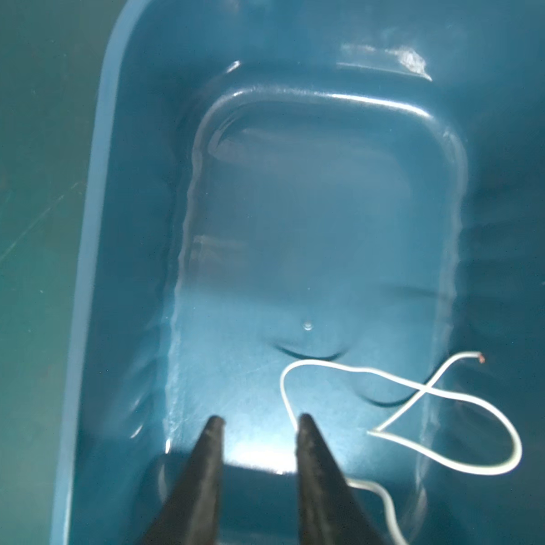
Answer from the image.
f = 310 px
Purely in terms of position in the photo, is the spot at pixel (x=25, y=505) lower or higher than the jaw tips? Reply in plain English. The spot at pixel (x=25, y=505) is lower in the photo.
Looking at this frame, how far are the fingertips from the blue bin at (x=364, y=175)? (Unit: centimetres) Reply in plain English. Around 11.9 centimeters, I'd say.
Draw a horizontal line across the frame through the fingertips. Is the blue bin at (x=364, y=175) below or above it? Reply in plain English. The blue bin at (x=364, y=175) appears above the fingertips in the frame.
